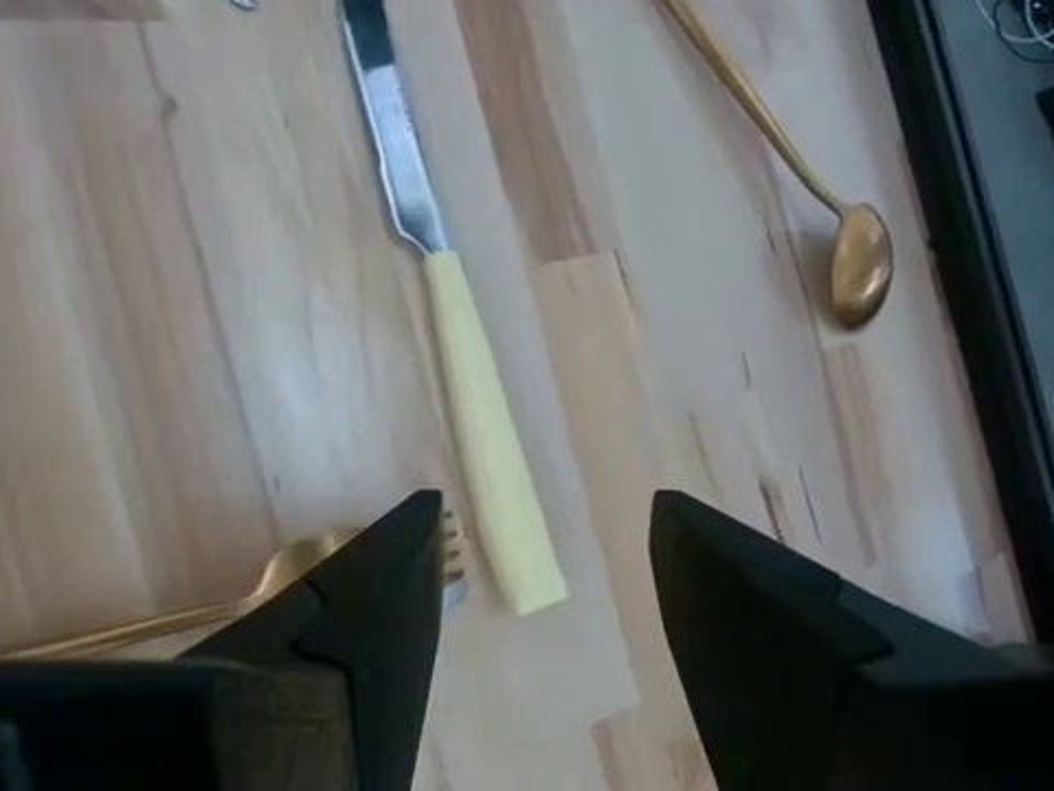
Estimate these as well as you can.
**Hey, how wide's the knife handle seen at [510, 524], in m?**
0.019 meters, roughly.

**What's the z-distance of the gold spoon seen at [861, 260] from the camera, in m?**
Looks like 0.294 meters.

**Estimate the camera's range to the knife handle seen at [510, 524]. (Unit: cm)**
I'd estimate 22.1 centimeters.

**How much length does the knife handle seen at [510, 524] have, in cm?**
Roughly 11.4 centimeters at its longest.

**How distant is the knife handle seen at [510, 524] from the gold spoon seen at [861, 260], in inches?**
roughly 7.5 inches

